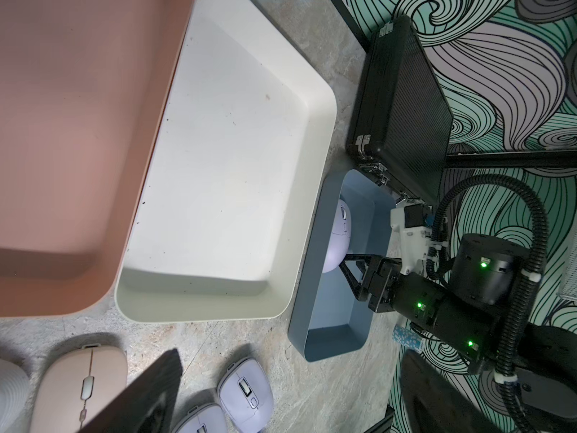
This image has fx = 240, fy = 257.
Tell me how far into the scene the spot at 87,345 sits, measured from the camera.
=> about 0.198 metres
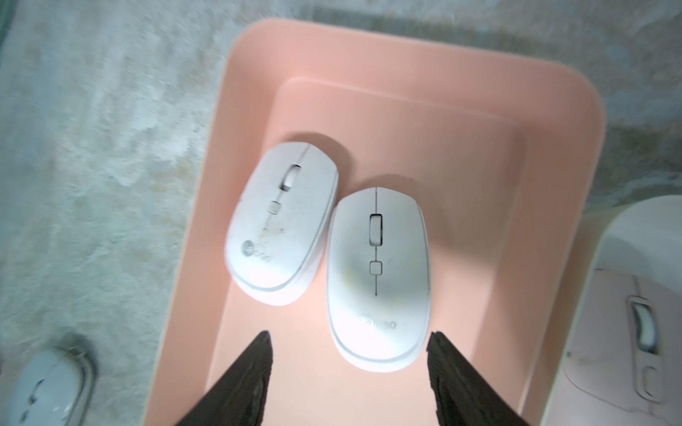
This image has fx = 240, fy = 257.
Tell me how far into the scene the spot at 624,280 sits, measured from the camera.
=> about 0.130 metres
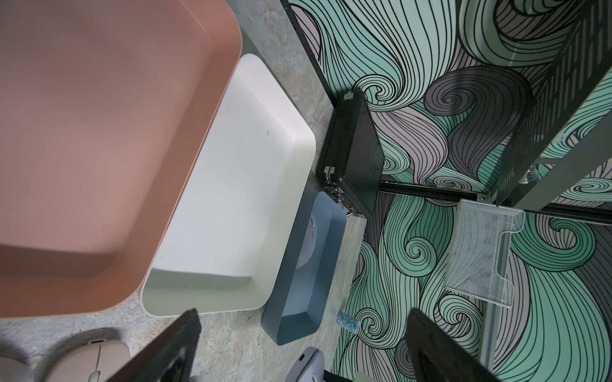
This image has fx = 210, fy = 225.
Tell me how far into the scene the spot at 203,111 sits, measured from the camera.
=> about 0.210 metres
